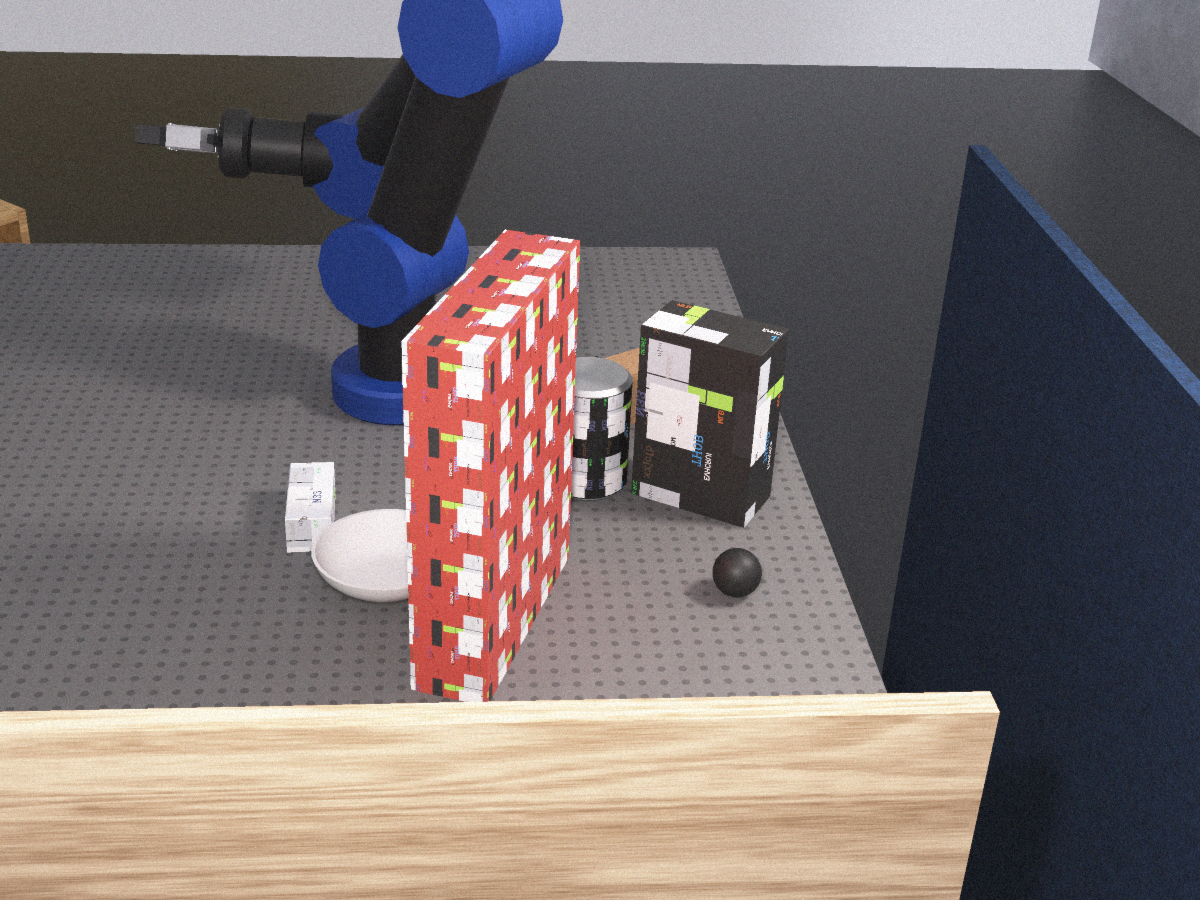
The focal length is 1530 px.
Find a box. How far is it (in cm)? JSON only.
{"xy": [707, 411], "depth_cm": 129.5}
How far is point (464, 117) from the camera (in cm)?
130.9
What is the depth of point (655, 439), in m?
1.33
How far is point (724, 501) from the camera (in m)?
1.33
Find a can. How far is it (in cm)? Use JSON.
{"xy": [600, 428], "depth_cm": 131.8}
